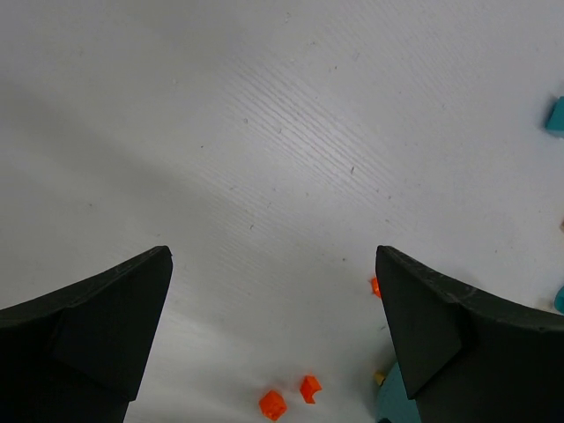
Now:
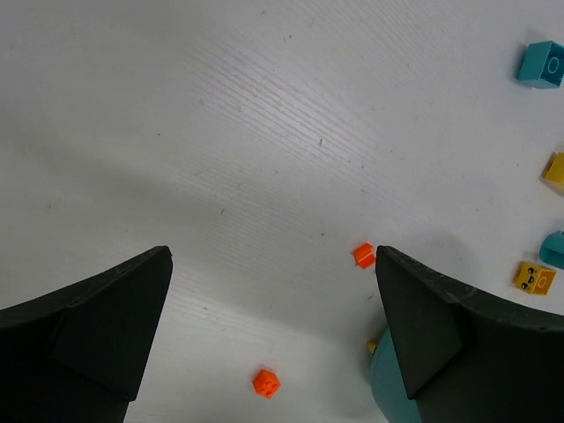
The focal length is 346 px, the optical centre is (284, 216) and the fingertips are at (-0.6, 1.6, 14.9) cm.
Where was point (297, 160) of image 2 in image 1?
[328, 185]
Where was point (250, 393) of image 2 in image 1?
[256, 414]
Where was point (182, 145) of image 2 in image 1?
[222, 159]
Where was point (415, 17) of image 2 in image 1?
[454, 60]
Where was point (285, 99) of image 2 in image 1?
[324, 125]
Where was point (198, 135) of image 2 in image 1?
[238, 151]
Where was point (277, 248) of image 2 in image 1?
[298, 269]
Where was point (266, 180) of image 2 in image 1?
[296, 201]
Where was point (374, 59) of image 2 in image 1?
[411, 96]
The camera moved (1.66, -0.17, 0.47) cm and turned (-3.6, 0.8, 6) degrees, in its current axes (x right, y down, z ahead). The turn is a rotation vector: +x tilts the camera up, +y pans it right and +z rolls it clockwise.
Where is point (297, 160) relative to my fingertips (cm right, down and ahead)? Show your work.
Match in image 1: (328, 185)
Lens distortion: small
Without the rotation = (328, 185) rotated by (3.6, -0.8, -6) degrees = (319, 159)
Disparity in x = 319 - 297 = 22 px
Pixels from centre = 319 - 284 = 35 px
Depth = (focal length × move right - pixels from centre × move ahead) / disparity = (346 × 1.66 - 35 × 0.47) / 22 = (574.36 - 16.45) / 22 = 557.91 / 22 = 25.4 cm
Right of the camera = (x - centre x) × depth / focal length = (297 - 284) × 25.4 / 346 = 1.0 cm
Down from the camera = (y - centre y) × depth / focal length = (160 - 216) × 25.4 / 346 = -4.1 cm
From the fingertips = (right, down, depth) - fingertips = (1.0, -4.1, 25.4) - (-0.6, 1.6, 14.9) = (1.6, -5.7, 10.5) cm
Between the fingers? no
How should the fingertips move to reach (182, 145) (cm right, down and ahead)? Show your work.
Match in image 1: (222, 159)
Lens distortion: small
Without the rotation = (222, 159) rotated by (3.6, -0.8, -6) degrees = (209, 143)
Disparity in x = 209 - 182 = 27 px
Pixels from centre = 209 - 284 = -75 px
Depth = (focal length × move right - pixels from centre × move ahead) / disparity = (346 × 1.66 - (-75) × 0.47) / 27 = (574.36 - (-35.25)) / 27 = 609.61 / 27 = 22.6 cm
Right of the camera = (x - centre x) × depth / focal length = (182 - 284) × 22.6 / 346 = -6.7 cm
Down from the camera = (y - centre y) × depth / focal length = (145 - 216) × 22.6 / 346 = -4.6 cm
From the fingertips = (right, down, depth) - fingertips = (-6.7, -4.6, 22.6) - (-0.6, 1.6, 14.9) = (-6.1, -6.2, 7.7) cm
Between the fingers? no
